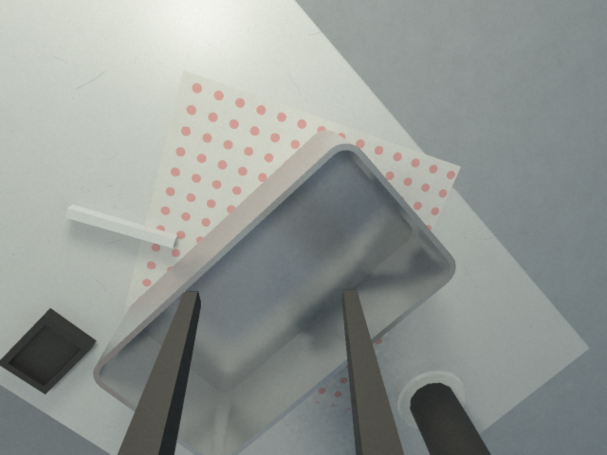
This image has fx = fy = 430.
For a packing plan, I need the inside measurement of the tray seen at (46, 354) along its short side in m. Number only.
0.046

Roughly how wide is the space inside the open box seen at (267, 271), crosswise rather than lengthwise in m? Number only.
0.155

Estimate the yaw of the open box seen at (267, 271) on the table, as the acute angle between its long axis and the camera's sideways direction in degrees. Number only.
42

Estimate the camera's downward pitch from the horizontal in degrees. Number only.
71

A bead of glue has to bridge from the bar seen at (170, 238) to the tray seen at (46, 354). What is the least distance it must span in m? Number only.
0.115

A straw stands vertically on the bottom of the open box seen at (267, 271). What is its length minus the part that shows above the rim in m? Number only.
0.103

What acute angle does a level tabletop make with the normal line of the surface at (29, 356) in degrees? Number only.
90

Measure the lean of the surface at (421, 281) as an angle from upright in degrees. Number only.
0

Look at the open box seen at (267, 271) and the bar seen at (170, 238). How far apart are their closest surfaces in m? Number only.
0.016

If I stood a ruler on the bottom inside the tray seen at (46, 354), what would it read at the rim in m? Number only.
0.008

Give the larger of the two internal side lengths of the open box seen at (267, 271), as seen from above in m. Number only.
0.304

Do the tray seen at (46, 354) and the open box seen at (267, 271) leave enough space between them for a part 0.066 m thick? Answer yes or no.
No

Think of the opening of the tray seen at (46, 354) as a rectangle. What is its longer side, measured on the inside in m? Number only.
0.066

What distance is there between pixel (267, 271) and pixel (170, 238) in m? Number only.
0.111

